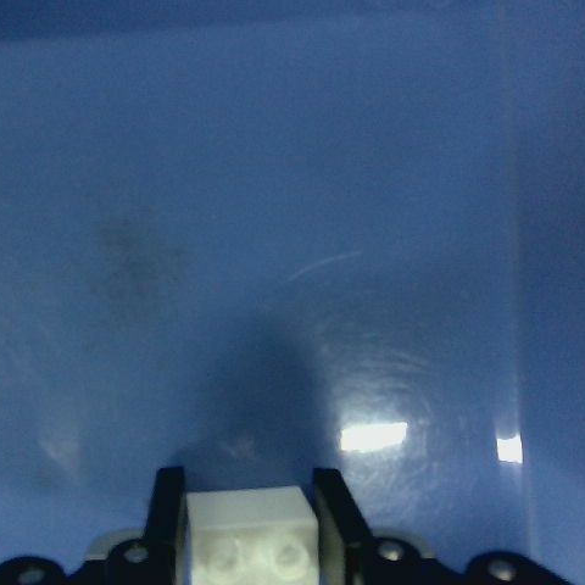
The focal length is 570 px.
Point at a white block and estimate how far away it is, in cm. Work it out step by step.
Location: (254, 536)
Edges: (190, 535), (317, 535)
Span in pixels = 317 - 190 = 127 px
Real span ≈ 3.2 cm
Distance = focal length * real span / span in pixels = 570 * 3.2 / 127 = 14.4 cm
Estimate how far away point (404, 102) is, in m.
0.15
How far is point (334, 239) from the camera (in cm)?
15.8
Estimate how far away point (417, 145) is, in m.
0.16
